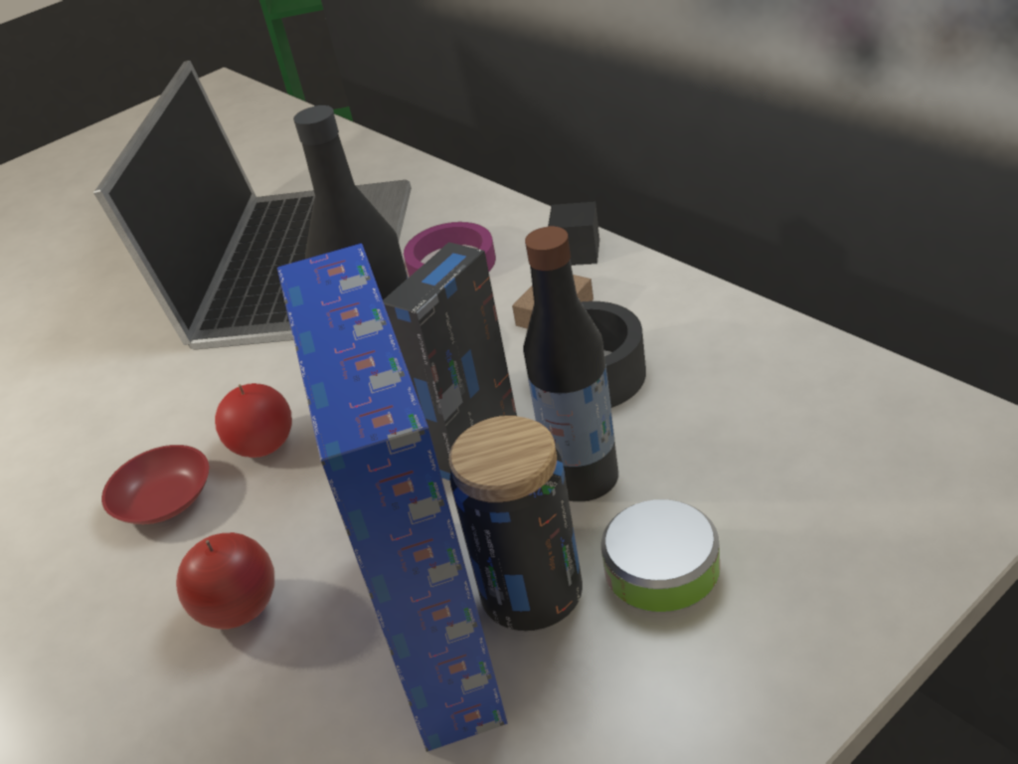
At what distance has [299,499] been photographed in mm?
914

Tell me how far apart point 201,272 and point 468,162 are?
669mm

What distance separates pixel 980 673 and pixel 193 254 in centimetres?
112.8

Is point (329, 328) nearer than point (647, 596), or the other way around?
point (329, 328)

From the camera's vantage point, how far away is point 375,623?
79.8 cm

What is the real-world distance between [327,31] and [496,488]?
3.678m

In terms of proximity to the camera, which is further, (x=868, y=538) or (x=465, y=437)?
(x=868, y=538)

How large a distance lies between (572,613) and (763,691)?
14.6cm

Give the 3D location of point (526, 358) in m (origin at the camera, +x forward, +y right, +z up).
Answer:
(0.792, 0.013, 0.017)

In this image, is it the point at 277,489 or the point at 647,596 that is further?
the point at 277,489

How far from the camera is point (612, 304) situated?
3.219 ft

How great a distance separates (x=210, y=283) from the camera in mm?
1175

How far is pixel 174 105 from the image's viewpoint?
117.0cm

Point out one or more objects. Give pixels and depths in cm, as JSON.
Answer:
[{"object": "can", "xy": [661, 555], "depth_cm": 76.0}, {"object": "laptop", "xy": [212, 223], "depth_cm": 120.6}]

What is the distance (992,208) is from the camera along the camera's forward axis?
1.038 metres

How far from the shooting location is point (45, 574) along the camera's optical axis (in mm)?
892

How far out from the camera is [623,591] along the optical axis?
0.764 meters

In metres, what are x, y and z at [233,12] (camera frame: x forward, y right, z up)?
(4.358, -1.124, 1.505)
